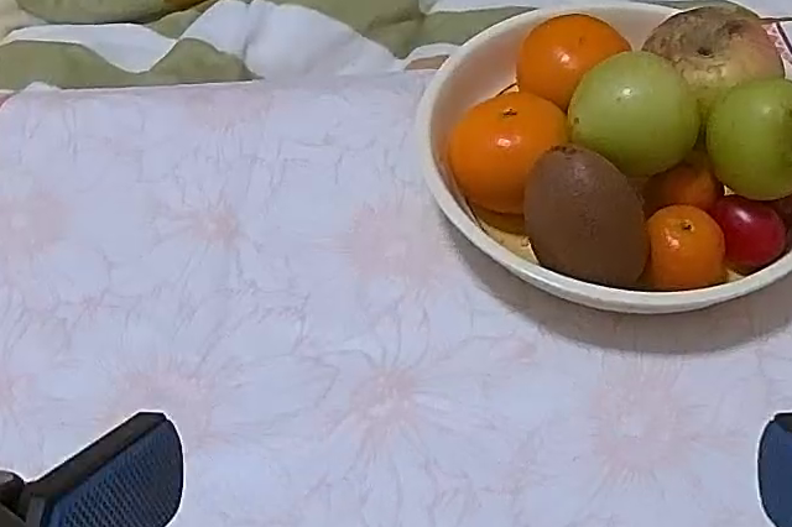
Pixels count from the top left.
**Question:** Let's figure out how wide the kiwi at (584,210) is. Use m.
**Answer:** Looks like 0.047 m.

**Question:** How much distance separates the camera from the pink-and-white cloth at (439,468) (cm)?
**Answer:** 33.9 cm from the camera.

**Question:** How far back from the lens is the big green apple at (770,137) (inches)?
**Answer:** 14.1 in.

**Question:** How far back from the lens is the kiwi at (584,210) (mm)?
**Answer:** Somewhere near 353 mm.

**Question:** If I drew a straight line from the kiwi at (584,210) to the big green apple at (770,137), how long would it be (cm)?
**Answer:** About 8.2 cm apart.

